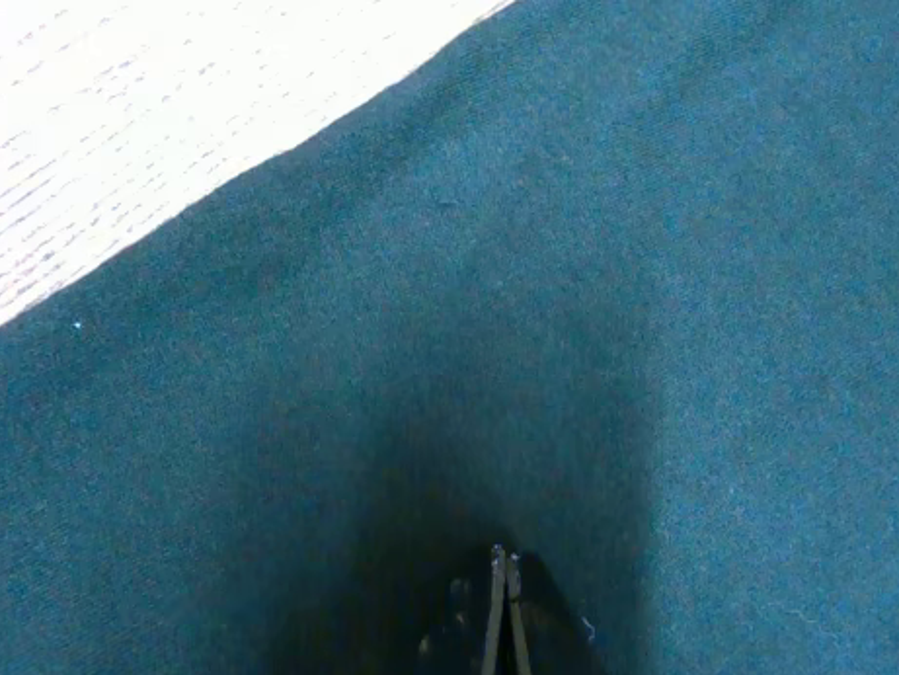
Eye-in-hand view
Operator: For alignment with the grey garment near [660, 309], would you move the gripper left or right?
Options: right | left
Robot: right
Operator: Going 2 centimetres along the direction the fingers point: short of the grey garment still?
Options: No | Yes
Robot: Yes
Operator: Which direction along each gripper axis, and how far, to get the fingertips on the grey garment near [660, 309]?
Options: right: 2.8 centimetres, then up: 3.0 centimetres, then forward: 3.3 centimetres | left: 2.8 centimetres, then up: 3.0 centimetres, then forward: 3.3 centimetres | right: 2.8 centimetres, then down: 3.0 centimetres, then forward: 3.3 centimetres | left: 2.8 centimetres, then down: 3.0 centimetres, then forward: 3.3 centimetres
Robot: right: 2.8 centimetres, then up: 3.0 centimetres, then forward: 3.3 centimetres
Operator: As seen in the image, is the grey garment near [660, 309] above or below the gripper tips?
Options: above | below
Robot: above
